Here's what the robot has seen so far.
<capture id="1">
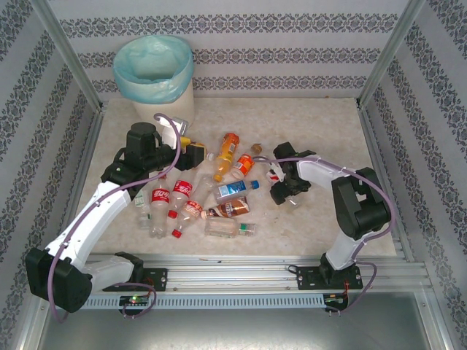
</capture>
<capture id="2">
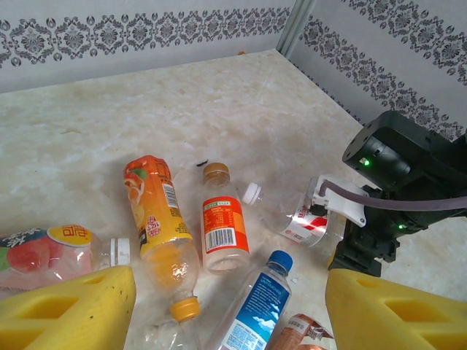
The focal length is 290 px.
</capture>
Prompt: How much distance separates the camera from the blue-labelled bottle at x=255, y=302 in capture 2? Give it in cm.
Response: 31 cm

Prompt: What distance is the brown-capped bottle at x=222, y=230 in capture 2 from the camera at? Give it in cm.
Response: 35 cm

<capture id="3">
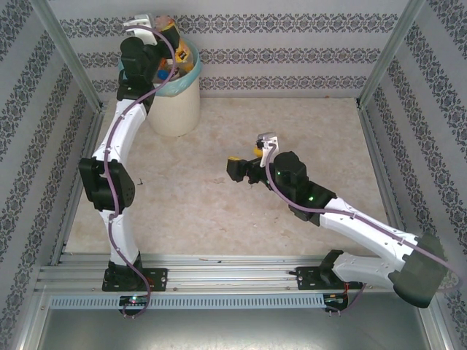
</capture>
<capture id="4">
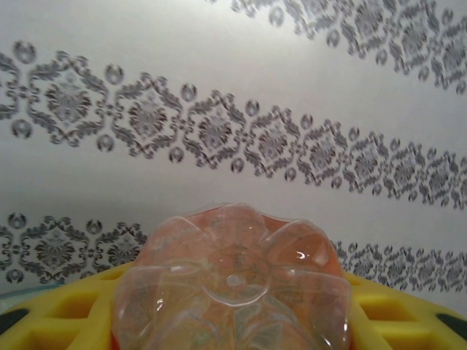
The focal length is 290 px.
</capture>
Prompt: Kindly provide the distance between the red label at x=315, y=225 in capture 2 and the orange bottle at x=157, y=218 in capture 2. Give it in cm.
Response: 21 cm

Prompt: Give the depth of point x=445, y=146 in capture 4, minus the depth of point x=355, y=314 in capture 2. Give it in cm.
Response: 27 cm

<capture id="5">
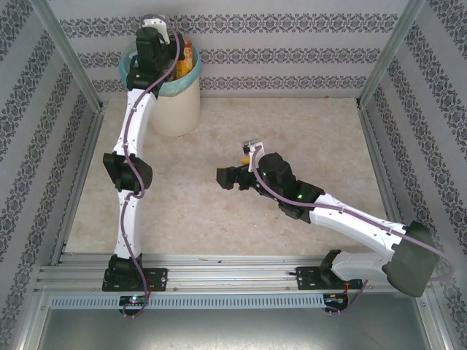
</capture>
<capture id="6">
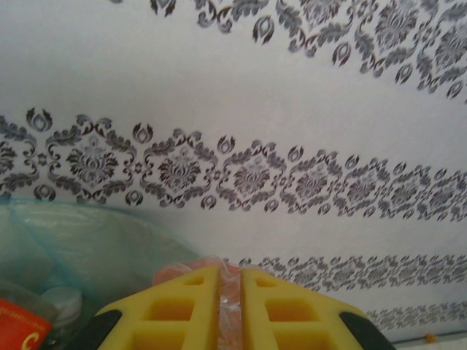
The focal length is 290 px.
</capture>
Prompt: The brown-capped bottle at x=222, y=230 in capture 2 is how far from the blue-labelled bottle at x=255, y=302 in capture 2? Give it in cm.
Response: 9 cm

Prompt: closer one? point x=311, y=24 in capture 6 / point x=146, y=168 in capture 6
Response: Point x=311, y=24 in capture 6

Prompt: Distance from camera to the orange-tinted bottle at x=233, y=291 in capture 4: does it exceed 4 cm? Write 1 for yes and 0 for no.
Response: 1

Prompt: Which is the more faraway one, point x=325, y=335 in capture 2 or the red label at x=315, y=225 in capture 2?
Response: The red label at x=315, y=225 in capture 2

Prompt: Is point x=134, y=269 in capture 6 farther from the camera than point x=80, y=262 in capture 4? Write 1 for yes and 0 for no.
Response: 0

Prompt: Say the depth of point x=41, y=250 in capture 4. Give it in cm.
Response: 25 cm

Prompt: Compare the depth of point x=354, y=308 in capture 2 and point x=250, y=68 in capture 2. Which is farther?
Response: Point x=250, y=68 in capture 2

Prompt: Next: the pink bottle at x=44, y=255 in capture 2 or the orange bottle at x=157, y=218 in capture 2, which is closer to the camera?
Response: The pink bottle

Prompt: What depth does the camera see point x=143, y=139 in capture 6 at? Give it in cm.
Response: 19 cm

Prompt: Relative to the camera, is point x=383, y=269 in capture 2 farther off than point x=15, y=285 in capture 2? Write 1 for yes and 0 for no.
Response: 1

